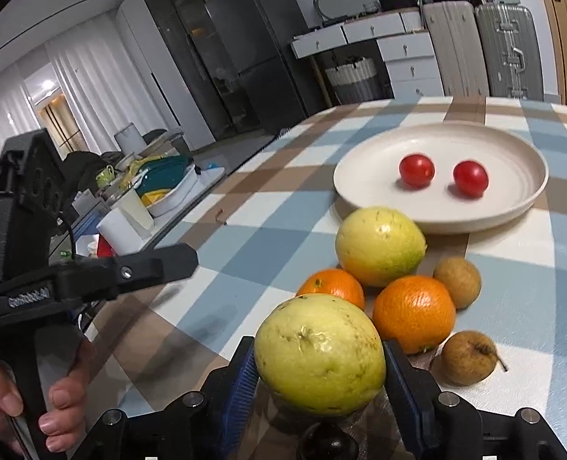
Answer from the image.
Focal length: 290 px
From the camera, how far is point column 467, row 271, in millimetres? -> 125 mm
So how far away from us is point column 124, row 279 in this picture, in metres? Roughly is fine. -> 0.12 m
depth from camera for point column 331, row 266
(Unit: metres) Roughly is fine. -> 0.21 m
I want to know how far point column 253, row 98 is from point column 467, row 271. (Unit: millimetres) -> 2513 mm
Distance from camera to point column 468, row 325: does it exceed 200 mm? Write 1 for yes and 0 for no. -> 0
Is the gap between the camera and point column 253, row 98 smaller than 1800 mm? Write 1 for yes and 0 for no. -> 0
